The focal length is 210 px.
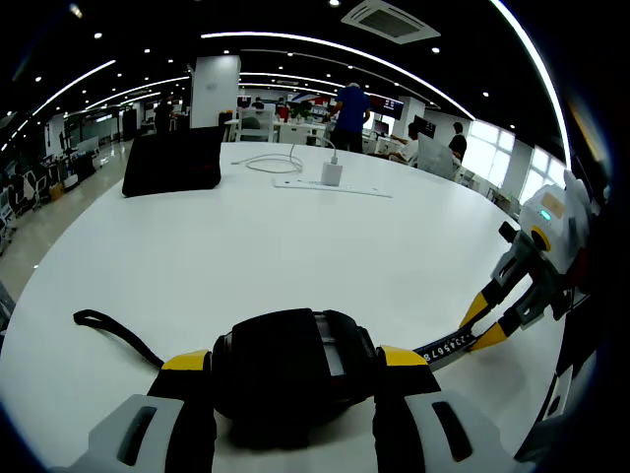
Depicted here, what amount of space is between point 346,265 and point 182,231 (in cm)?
22.4

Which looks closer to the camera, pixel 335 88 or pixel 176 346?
pixel 176 346

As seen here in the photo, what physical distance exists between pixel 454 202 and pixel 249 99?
6126 mm

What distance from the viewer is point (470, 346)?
15.8 centimetres

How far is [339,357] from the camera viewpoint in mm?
71

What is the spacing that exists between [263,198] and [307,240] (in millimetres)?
142

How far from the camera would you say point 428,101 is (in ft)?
13.937

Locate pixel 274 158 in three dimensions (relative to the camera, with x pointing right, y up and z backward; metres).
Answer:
(-0.092, 0.298, -0.629)

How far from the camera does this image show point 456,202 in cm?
64.1

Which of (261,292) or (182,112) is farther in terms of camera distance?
(182,112)

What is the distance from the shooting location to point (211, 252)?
0.758 feet

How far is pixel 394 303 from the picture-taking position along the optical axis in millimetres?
206

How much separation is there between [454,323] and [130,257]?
404 mm

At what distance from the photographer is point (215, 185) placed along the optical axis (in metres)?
0.386

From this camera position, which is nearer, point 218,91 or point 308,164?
point 308,164

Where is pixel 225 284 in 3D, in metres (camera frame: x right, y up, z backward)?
(-0.077, -0.034, -0.198)

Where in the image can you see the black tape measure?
(285, 389)

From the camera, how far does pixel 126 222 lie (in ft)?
0.836
